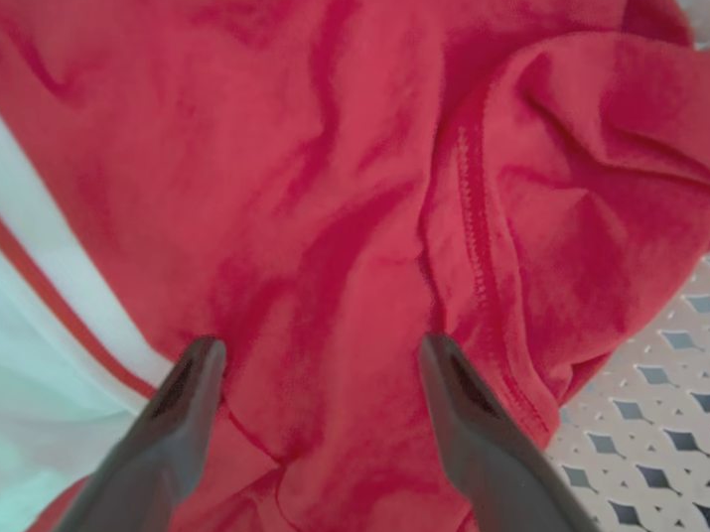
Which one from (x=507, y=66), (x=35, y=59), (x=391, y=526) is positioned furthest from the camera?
(x=391, y=526)

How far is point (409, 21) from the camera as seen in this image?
0.378 ft

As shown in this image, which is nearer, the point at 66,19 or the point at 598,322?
the point at 66,19

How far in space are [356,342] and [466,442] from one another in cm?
5.2

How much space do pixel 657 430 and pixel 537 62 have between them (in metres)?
0.103

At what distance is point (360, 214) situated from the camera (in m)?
0.121

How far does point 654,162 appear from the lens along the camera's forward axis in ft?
0.420

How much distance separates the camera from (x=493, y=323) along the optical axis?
5.41 inches

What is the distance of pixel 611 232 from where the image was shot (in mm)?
135

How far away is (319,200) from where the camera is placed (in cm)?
11.7

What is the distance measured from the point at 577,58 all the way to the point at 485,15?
0.96 inches

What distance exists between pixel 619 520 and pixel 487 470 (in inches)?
3.34

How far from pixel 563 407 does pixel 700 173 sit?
0.075m

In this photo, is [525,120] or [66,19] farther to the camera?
[525,120]

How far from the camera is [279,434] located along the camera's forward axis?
13.5cm

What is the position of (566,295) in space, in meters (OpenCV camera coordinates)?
(0.058, 0.008, 0.139)

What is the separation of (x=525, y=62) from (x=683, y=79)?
38mm

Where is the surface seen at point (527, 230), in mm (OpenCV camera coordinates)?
(47, -9, 139)

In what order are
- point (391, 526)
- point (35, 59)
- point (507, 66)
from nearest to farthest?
1. point (35, 59)
2. point (507, 66)
3. point (391, 526)

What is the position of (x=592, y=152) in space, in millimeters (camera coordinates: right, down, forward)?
(60, -29, 131)

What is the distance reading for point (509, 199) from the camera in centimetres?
13.4

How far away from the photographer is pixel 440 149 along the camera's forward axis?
0.402ft
